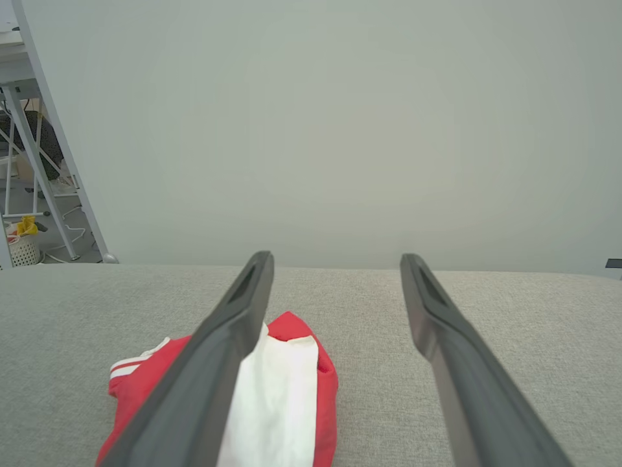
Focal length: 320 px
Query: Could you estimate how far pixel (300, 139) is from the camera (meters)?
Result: 0.606
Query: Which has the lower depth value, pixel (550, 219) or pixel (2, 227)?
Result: pixel (550, 219)
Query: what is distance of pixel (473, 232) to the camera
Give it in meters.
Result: 0.598
